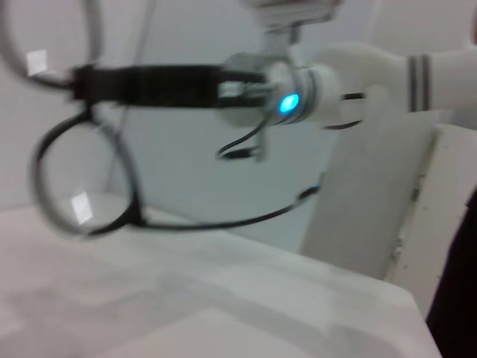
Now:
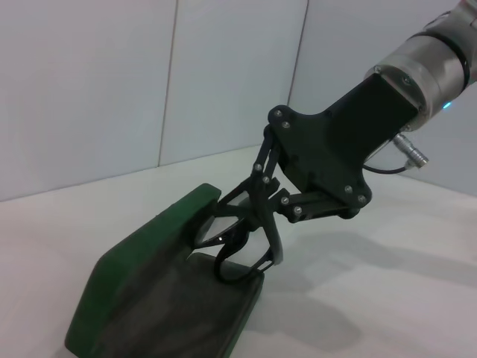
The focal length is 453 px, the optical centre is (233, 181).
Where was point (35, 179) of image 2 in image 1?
out of view
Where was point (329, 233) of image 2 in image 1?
[134, 307]
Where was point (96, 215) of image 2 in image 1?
out of view
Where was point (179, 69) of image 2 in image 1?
out of view
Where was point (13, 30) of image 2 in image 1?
out of view
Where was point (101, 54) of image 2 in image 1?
out of view
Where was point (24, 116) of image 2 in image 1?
out of view
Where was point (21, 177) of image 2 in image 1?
out of view
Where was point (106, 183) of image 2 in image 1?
out of view
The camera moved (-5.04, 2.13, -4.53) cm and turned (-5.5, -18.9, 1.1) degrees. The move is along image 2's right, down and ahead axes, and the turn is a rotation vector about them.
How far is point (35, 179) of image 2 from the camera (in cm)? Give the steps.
In image 1: out of view, so can't triangulate
Depth: about 47.4 cm
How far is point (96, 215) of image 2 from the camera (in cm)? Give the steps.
In image 1: out of view, so can't triangulate
Depth: about 45.9 cm
